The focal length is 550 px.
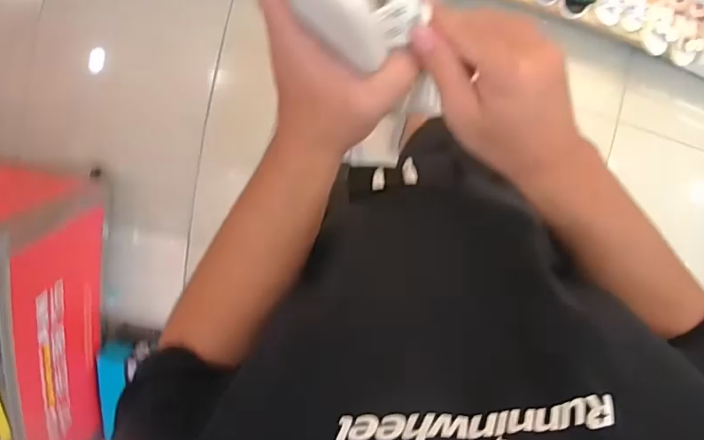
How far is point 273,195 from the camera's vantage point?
1.256 ft

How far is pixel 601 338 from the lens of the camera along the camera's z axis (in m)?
0.244

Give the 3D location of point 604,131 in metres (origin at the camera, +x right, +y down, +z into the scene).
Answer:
(0.804, -0.291, 1.601)

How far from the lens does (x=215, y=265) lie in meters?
0.404

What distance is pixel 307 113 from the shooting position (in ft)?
1.197

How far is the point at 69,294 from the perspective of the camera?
1.144 m

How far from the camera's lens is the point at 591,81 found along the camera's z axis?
150.2 centimetres

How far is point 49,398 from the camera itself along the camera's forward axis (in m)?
1.053

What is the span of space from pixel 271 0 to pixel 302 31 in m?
0.030

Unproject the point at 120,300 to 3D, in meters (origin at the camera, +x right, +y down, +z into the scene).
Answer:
(-0.758, 0.250, 1.643)

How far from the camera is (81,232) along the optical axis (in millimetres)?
1193

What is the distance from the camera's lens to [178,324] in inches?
16.20

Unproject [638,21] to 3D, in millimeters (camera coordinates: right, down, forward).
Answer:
(764, -556, 1270)
